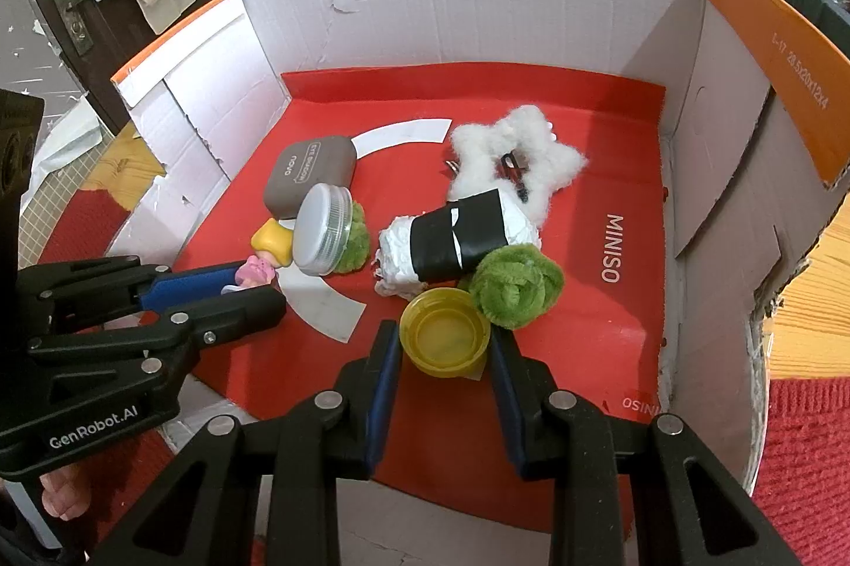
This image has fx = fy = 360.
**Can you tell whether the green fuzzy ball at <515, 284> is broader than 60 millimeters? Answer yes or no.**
No.

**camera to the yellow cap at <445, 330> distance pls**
Around 122 millimeters.

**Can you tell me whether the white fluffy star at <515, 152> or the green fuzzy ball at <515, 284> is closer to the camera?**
The green fuzzy ball.

